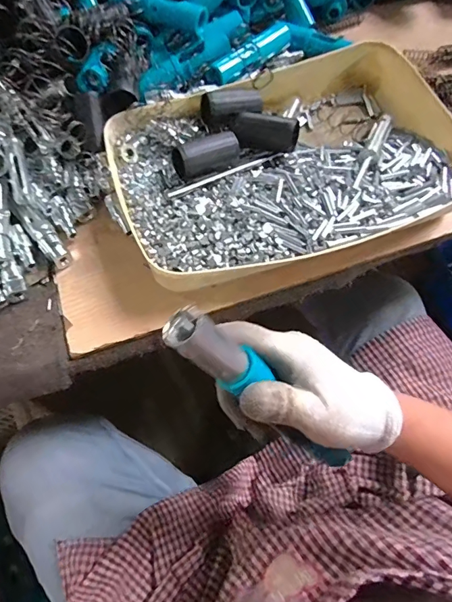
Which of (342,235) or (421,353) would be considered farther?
(421,353)

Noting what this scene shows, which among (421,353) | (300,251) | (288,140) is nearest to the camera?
(300,251)

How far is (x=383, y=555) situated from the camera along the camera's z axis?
25.5 cm

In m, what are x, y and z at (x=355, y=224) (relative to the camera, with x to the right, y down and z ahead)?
(0.117, -0.070, 0.375)

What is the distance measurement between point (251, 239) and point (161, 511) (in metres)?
0.304

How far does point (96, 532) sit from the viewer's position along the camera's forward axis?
42.2 cm

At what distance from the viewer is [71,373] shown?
37.5cm

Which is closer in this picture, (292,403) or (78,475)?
(292,403)

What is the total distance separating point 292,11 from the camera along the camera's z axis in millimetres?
528

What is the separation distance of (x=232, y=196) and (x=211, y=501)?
0.340 meters

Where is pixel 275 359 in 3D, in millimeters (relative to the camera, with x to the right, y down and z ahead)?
(32, 39, 276)

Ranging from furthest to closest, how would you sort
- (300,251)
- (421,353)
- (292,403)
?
(421,353) > (300,251) > (292,403)

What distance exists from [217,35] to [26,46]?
0.689 feet

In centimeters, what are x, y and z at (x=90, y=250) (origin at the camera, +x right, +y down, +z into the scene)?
(-14.1, -5.3, 41.0)

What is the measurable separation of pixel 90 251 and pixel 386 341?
369 millimetres

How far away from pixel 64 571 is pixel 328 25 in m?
0.729

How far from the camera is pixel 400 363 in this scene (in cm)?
50.3

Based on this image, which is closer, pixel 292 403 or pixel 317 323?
pixel 292 403

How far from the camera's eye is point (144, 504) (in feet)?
1.504

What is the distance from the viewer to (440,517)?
0.940ft

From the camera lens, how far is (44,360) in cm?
36.3

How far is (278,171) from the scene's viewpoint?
16.12 inches

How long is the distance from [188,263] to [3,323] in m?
0.194
